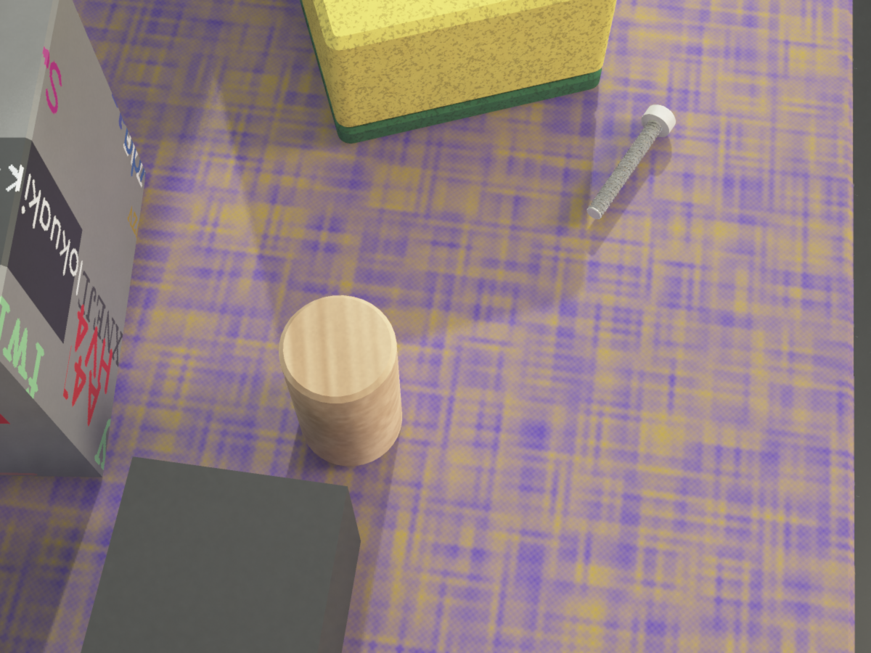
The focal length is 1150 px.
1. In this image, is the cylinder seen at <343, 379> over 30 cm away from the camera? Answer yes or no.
No
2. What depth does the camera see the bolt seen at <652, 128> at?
Approx. 27.5 cm
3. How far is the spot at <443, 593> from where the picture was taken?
Approx. 23.4 cm
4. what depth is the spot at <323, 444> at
Approx. 23.4 cm
